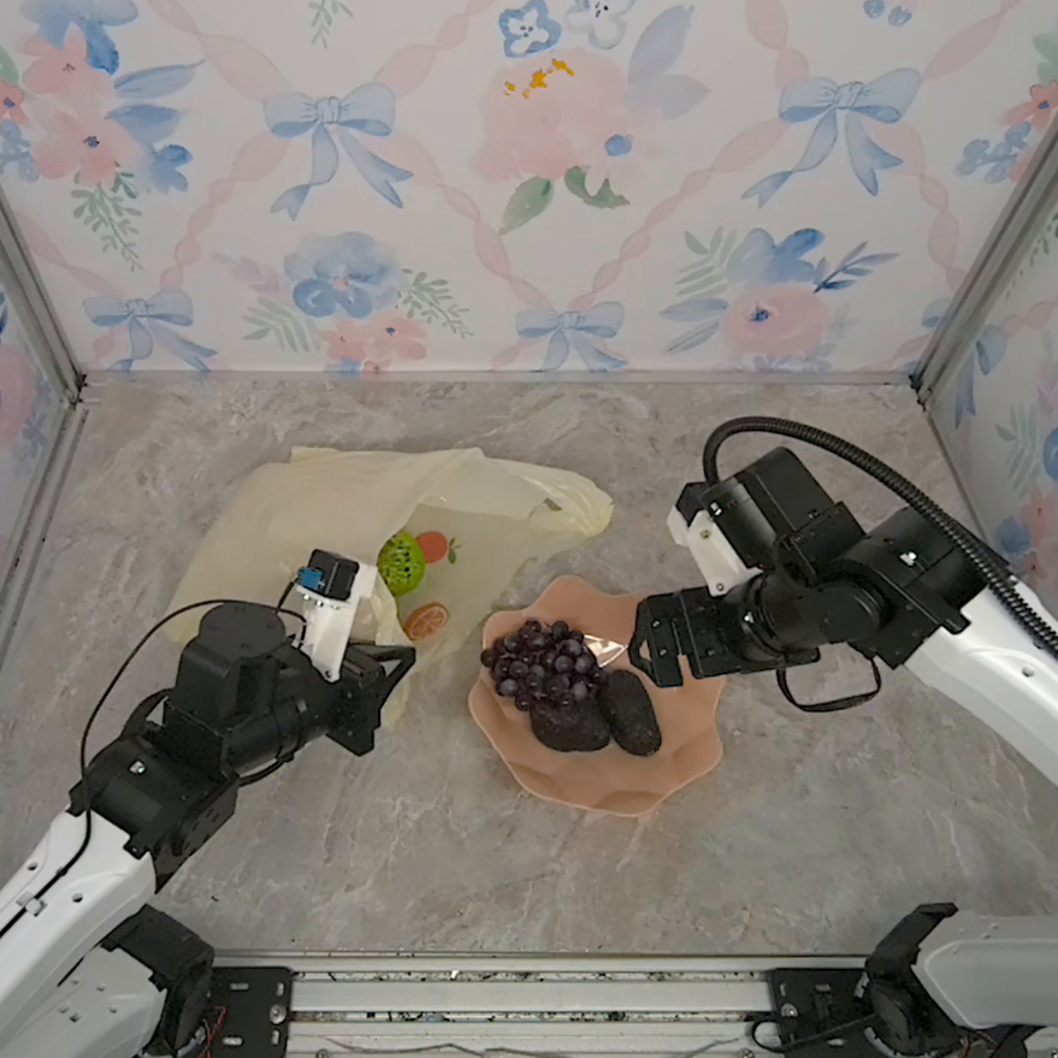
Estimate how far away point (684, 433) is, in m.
1.197
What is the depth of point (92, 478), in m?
1.143
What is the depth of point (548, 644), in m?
0.919
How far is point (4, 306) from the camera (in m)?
1.130
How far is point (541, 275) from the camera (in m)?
1.168
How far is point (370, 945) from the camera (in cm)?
79.8
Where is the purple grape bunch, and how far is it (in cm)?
(551, 663), 89.7 cm
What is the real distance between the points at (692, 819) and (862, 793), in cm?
17.5
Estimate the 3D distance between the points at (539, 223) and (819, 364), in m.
0.480
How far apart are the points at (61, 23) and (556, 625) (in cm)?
79.5
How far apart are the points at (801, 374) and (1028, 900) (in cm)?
70.7
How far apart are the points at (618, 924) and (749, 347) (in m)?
0.780
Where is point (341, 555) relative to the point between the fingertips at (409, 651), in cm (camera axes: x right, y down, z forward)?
-4.9, -8.9, -7.8
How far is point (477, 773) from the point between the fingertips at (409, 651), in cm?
20.3
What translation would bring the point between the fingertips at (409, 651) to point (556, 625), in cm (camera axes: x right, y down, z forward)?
14.5, 0.6, 16.5
